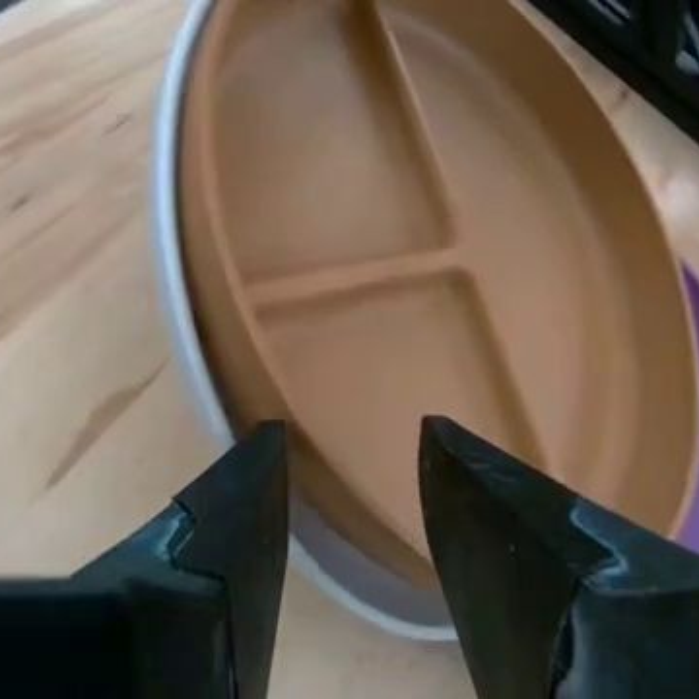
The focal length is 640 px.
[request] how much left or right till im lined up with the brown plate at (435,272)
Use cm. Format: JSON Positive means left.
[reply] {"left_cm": -2.8}
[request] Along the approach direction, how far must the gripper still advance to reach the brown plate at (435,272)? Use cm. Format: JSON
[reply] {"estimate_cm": 6.8}
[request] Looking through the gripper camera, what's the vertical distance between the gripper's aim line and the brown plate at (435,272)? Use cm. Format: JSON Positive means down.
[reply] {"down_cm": -1.6}
